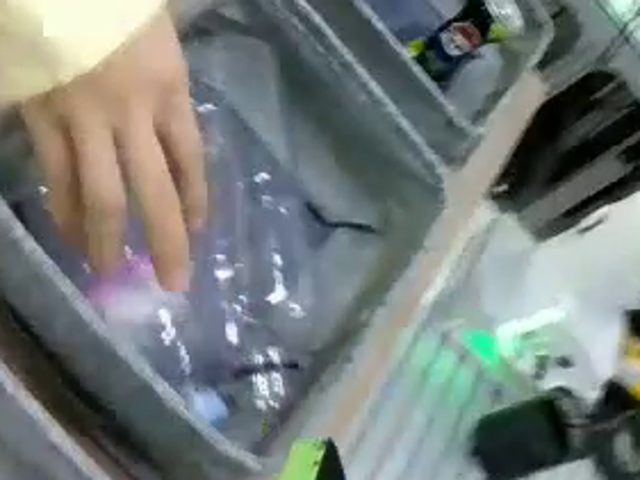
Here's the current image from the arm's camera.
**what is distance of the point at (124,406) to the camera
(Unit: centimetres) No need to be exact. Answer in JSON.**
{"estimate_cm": 39}

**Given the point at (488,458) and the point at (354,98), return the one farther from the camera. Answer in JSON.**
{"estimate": "point at (488,458)"}

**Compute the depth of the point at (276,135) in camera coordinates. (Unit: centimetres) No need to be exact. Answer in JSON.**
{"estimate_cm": 59}

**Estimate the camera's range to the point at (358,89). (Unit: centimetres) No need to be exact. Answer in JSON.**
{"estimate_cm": 57}

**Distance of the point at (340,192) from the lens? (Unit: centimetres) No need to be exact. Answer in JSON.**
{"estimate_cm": 60}

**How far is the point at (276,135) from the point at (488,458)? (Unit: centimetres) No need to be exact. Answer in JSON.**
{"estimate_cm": 45}

